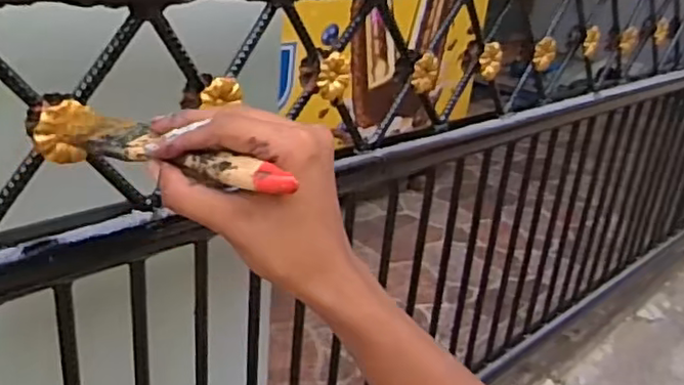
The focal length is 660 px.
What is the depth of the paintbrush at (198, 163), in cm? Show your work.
Edges: (100, 133), (297, 188)
True span parallel to the image plane ≈ 11.4 cm
Apparent span = sqrt((297 - 100)^2 + (188 - 133)^2) = 205 px
Distance from the camera = focal length * true span / apparent span = 660 * 11.4 / 205 = 36.7 cm
